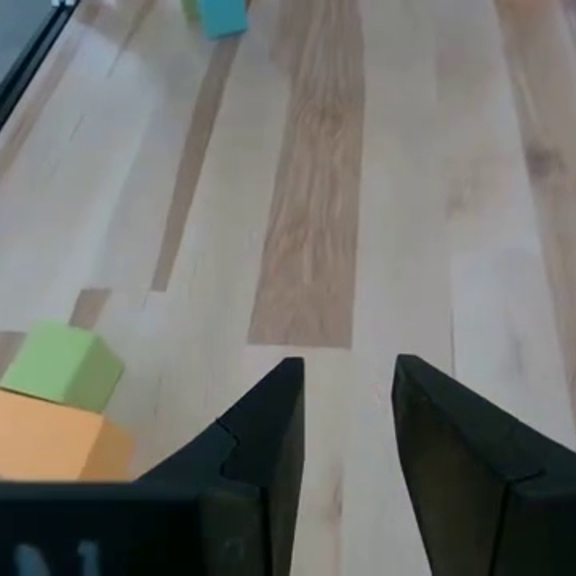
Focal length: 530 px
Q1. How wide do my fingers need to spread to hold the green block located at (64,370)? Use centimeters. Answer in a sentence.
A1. Width-wise, the green block located at (64,370) comes in at 4.0 cm.

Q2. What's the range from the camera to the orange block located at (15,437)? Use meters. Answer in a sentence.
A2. The camera sees the orange block located at (15,437) at a depth of 0.186 m.

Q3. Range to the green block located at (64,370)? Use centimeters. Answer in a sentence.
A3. Seen from the camera, the green block located at (64,370) lies at a depth of 20.0 cm.

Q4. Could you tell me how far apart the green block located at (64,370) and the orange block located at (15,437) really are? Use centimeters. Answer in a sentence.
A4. The orange block located at (15,437) lies at a distance from the green block located at (64,370) of about 2.9 cm.

